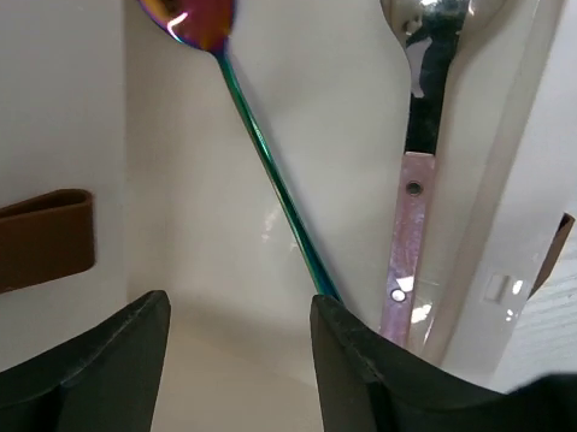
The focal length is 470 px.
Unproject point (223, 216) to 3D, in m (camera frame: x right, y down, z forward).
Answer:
(-0.032, 0.000, 0.229)

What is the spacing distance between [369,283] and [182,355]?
0.106 metres

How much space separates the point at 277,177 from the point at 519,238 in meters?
0.114

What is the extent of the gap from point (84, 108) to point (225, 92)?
0.089 meters

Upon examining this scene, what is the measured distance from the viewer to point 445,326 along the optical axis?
211 mm

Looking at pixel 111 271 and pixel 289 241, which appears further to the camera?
pixel 289 241

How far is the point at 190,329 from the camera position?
25.9 centimetres

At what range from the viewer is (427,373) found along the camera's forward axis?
0.272 feet

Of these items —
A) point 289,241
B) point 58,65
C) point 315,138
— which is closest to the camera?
point 58,65

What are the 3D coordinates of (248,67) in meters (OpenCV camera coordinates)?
(-0.017, -0.062, 0.200)

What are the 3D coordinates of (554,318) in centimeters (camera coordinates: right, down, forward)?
(10.7, 4.1, 19.3)

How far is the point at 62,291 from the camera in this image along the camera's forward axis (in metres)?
0.133

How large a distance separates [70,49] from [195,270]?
147mm

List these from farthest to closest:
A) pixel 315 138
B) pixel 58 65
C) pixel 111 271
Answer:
pixel 315 138
pixel 111 271
pixel 58 65

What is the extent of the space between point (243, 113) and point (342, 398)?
0.136 m

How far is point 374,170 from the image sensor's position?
0.655 ft

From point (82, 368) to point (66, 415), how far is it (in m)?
0.012

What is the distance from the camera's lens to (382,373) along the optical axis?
8.2cm

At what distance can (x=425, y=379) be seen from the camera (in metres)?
0.079

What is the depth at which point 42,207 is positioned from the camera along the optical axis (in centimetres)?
11.8

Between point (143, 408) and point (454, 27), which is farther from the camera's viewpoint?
point (454, 27)

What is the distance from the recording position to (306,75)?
19.6 cm

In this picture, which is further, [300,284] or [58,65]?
[300,284]
